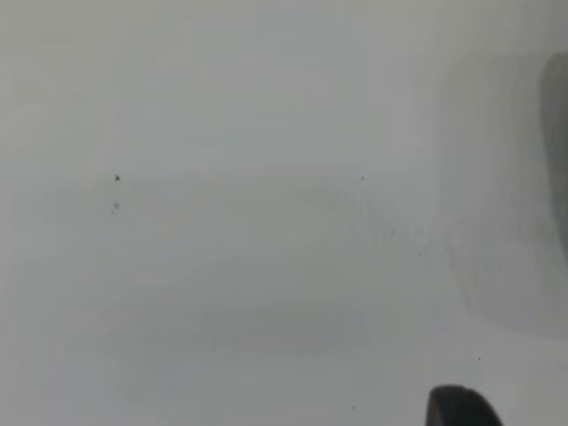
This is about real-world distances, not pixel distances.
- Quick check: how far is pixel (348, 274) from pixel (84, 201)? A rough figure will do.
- 17 centimetres.
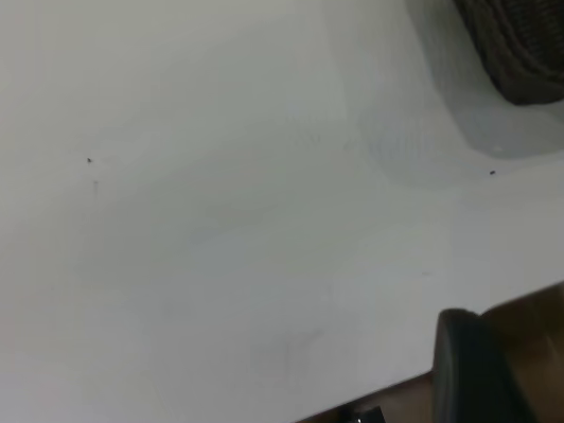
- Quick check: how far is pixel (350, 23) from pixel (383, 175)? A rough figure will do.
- 13 centimetres.
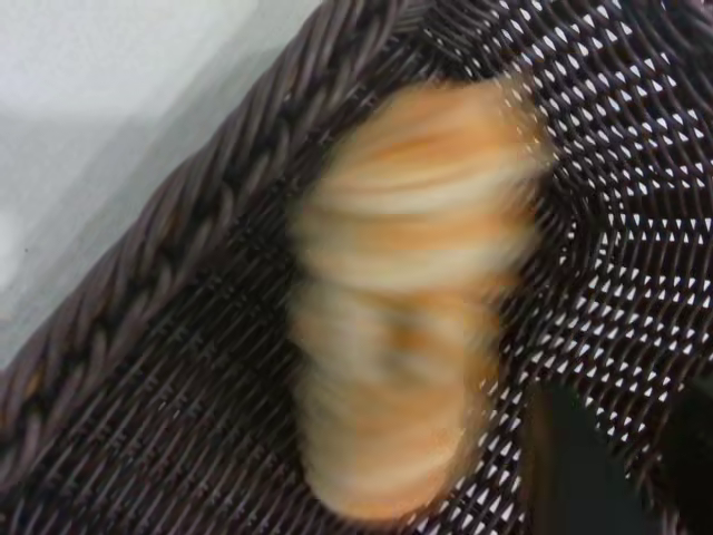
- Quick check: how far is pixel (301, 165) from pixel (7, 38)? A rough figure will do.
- 11 centimetres.
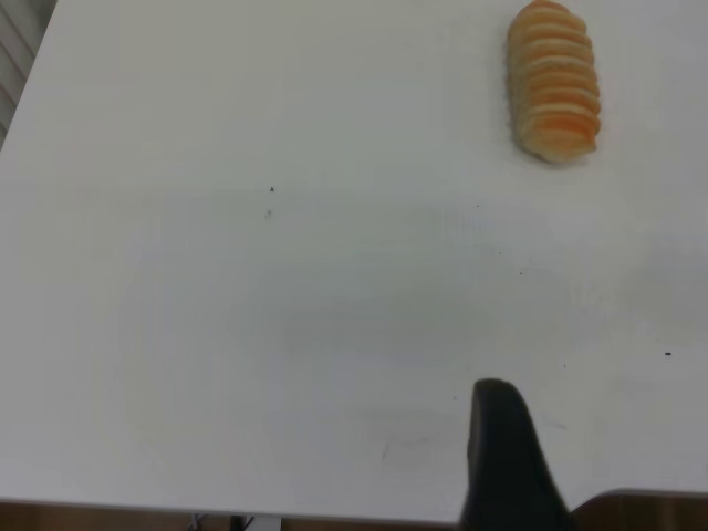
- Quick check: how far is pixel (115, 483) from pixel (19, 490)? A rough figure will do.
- 6 centimetres.
